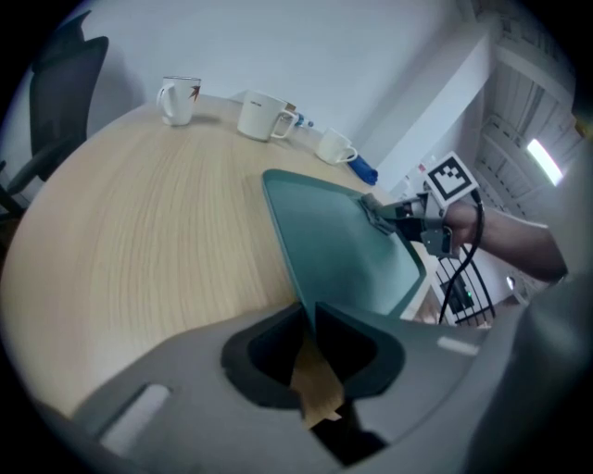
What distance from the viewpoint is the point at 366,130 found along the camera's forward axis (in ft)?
2.869

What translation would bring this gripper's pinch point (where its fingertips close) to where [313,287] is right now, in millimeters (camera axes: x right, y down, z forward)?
(7, 0, 27)

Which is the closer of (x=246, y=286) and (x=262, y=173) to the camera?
(x=246, y=286)

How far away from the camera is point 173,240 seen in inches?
3.58

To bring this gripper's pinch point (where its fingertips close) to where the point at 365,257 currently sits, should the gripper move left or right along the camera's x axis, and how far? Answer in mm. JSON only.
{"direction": "right", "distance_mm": 89}

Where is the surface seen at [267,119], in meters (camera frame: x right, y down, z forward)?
(-0.066, -0.242, 0.238)

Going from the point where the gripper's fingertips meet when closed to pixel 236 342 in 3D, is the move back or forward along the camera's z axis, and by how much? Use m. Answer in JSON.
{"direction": "back", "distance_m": 0.059}

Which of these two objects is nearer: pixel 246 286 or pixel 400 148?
pixel 246 286

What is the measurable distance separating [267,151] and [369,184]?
0.414m

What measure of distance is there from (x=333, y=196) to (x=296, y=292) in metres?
0.196

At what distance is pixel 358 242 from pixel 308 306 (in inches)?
5.10

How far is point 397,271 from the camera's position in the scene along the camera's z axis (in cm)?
21.0

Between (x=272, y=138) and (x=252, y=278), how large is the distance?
36.3cm

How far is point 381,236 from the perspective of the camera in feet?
0.829

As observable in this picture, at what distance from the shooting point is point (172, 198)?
0.109 m

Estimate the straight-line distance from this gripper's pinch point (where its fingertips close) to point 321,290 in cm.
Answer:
3.3

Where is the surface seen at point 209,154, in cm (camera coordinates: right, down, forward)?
(-13.6, -12.4, 17.4)

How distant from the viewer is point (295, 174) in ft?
0.712

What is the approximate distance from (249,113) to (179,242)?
286 mm

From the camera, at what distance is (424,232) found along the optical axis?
18.7 cm

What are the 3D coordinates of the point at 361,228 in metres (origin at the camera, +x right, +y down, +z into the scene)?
(0.112, -0.013, 0.237)

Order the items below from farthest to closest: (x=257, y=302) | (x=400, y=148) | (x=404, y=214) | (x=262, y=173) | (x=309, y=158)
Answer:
(x=400, y=148)
(x=309, y=158)
(x=404, y=214)
(x=262, y=173)
(x=257, y=302)

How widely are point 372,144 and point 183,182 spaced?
1.261 m

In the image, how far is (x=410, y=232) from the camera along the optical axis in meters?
0.228

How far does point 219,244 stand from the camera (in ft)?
0.359

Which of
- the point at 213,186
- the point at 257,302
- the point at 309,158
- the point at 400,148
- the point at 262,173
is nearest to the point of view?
the point at 257,302

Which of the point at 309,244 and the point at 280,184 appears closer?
the point at 309,244
